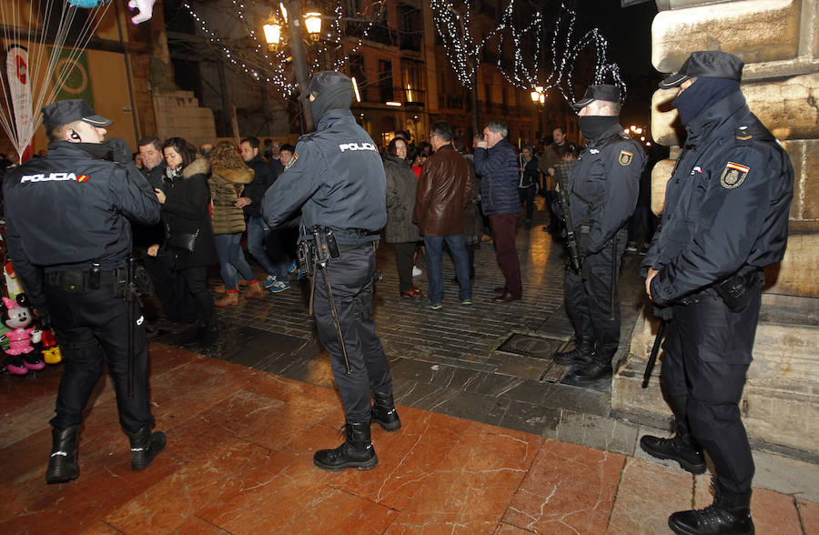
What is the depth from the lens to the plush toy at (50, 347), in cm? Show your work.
Edge pixels: (44, 329), (54, 365)
Real size across the line of sight ≈ 33.8 cm
Size in the image = sqrt((54 - 44)^2 + (365 - 329)^2) = 37 px
Focal length ≈ 510 px
Distance = focal length * real size / size in the image = 510 * 33.8 / 37 = 465.9 cm
